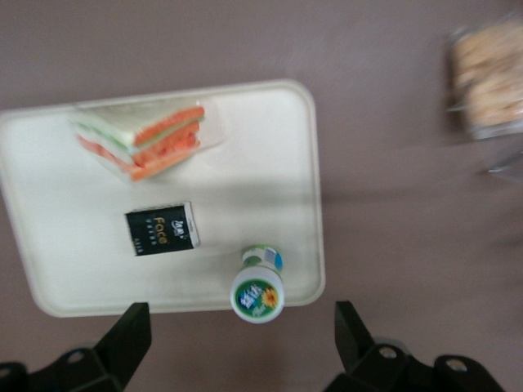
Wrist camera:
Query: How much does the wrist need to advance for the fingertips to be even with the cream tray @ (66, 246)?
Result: Approximately 24.4 cm.
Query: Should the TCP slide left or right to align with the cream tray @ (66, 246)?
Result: Left.
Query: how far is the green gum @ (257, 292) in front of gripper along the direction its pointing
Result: About 14.6 cm.
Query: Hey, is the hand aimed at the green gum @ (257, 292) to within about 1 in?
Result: No
